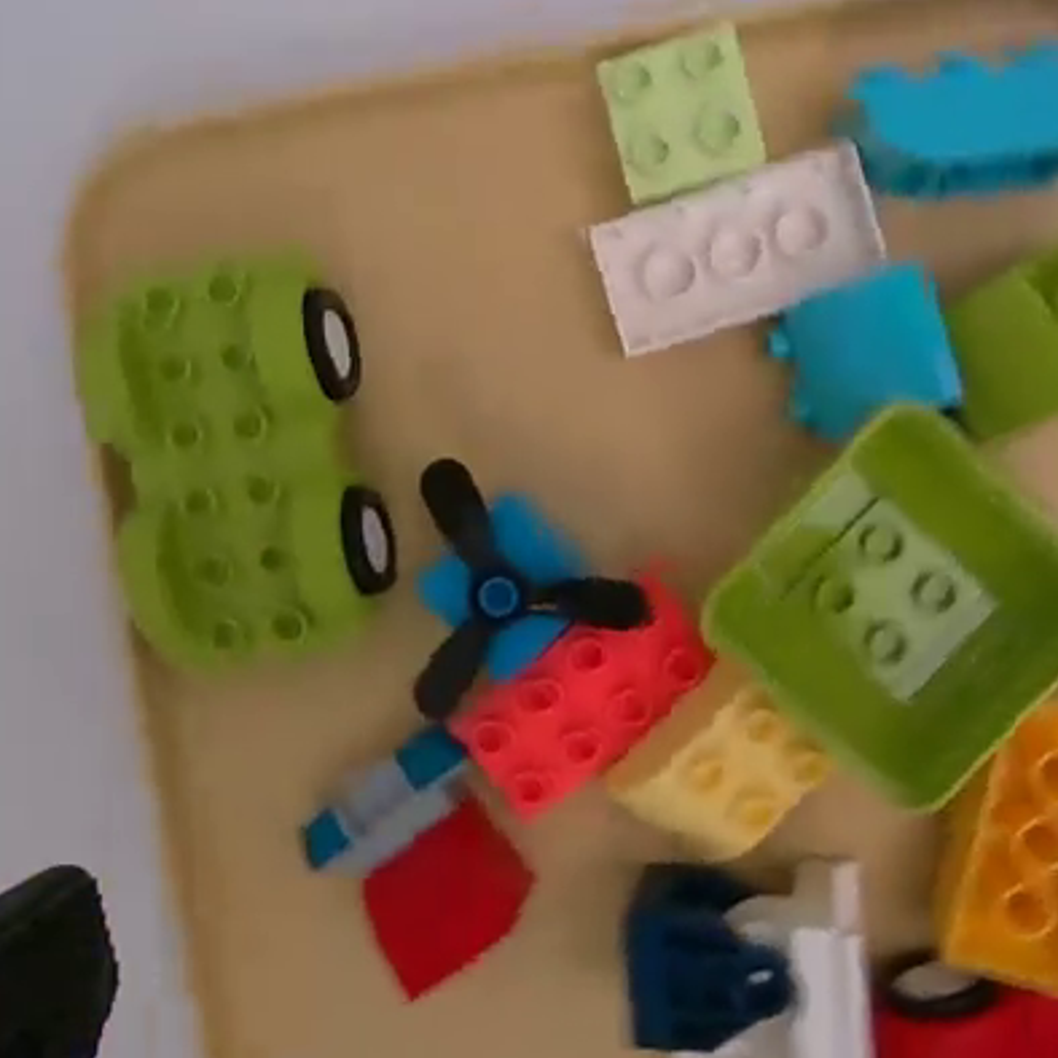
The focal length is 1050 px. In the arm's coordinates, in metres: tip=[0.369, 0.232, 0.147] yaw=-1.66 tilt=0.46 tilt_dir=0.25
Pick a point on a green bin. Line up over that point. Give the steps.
Green bin: pixel (820, 694)
Going straight down, the gripper lands at: (719, 668)
Offset right in the image ~ 0.023 m
Offset up in the image ~ -0.003 m
Image right, in the arm's axes = (cos(yaw), sin(yaw)) = (cos(-1.66), sin(-1.66)) = (-0.089, -0.996)
Image up, in the arm's axes = (-sin(yaw), cos(yaw)) = (0.996, -0.089)
Move = offset right * image right + offset up * image up = 0.023 * (-0.089, -0.996) + (-0.003) * (0.996, -0.089) = (-0.005, -0.023) m
Goal = tip + move = (0.369, 0.232) + (-0.005, -0.023) = (0.364, 0.209) m
Distance to move = sqrt((-0.005)**2 + (-0.023)**2) = 0.024 m
Lined up before moving (within 0.02 m)? 0.024 >= 0.02, so no
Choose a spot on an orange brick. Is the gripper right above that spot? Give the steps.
Orange brick: pixel (1040, 844)
Going straight down, the gripper lands at: (719, 668)
Offset right in the image ~ 0.075 m
Offset up in the image ~ -0.041 m
Image right, in the arm's axes = (cos(yaw), sin(yaw)) = (cos(-1.66), sin(-1.66)) = (-0.089, -0.996)
Image up, in the arm's axes = (-sin(yaw), cos(yaw)) = (0.996, -0.089)
Move = offset right * image right + offset up * image up = 0.075 * (-0.089, -0.996) + (-0.041) * (0.996, -0.089) = (-0.048, -0.071) m
Goal = tip + move = (0.369, 0.232) + (-0.048, -0.071) = (0.321, 0.161) m
Distance to move = sqrt((-0.048)**2 + (-0.071)**2) = 0.086 m
Lined up (within 0.02 m)? 0.086 >= 0.02, so no
